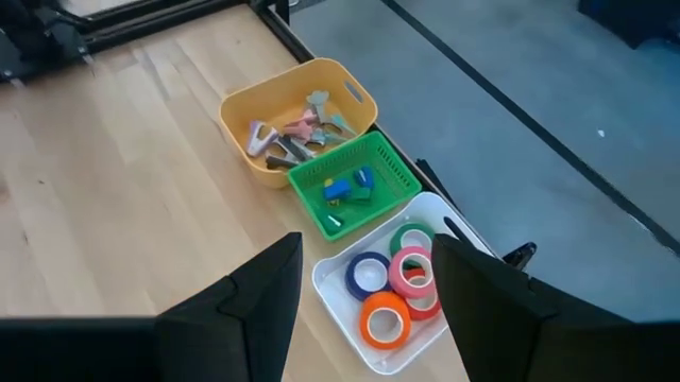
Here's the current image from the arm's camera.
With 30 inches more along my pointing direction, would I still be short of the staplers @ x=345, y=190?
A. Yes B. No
B.

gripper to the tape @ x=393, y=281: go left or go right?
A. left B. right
B.

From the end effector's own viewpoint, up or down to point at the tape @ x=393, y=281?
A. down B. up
A.

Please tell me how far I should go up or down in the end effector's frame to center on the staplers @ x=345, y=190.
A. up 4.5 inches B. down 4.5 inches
B.

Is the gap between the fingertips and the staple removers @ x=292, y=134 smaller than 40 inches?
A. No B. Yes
B.

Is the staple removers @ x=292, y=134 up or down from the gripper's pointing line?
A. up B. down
B.

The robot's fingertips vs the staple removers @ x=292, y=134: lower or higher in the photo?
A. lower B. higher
A.

